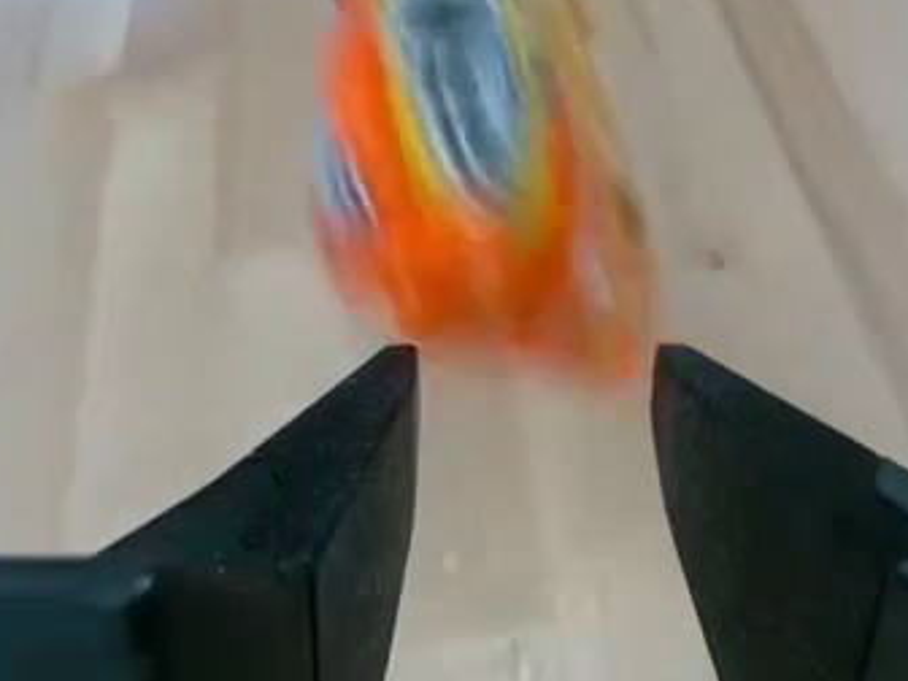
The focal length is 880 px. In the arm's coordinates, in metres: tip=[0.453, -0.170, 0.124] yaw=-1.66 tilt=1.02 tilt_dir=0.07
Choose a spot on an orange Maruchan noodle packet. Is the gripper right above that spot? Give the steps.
Orange Maruchan noodle packet: pixel (476, 204)
Where the gripper would land: (627, 623)
Gap right in the image: about -0.006 m
Gap up in the image: about 0.028 m
Image right, in the arm's axes = (cos(yaw), sin(yaw)) = (cos(-1.66), sin(-1.66)) = (-0.089, -0.996)
Image up, in the arm's axes = (-sin(yaw), cos(yaw)) = (0.996, -0.089)
Move = gap right * image right + gap up * image up = -0.006 * (-0.089, -0.996) + 0.028 * (0.996, -0.089) = (0.028, 0.003) m
Goal = tip + move = (0.453, -0.170) + (0.028, 0.003) = (0.481, -0.167) m
Length of the move = sqrt(0.028^2 + 0.003^2) = 0.028 m
Lined up (within 0.02 m)? 0.028 >= 0.02, so no
